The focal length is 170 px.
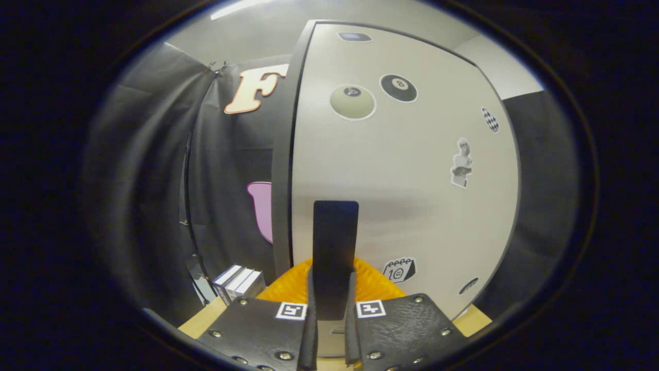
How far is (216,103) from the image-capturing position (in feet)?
1.610

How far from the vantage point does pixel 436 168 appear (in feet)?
0.437

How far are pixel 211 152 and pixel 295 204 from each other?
1.961 feet

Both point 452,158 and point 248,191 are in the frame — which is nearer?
point 452,158

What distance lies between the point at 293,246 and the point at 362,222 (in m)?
0.061

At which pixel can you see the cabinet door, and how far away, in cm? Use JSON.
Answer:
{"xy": [412, 206], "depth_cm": 13.4}

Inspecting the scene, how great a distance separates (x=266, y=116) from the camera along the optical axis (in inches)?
19.78

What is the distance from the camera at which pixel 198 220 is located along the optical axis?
498 mm

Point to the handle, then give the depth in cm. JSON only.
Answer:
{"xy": [335, 252], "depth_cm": 10.6}

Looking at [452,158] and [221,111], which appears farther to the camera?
[221,111]

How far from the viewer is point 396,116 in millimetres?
130

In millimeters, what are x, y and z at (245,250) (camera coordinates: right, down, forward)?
(-321, 241, 520)

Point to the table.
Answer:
[198,323]

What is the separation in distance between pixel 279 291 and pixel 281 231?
57 millimetres

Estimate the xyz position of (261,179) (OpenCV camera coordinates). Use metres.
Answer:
(-0.236, -0.048, 0.514)

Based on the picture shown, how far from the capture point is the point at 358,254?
13.3 centimetres

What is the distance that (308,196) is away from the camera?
129 mm

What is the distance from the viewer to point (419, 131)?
0.131m

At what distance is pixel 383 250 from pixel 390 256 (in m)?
0.011

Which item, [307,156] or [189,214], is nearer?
[307,156]
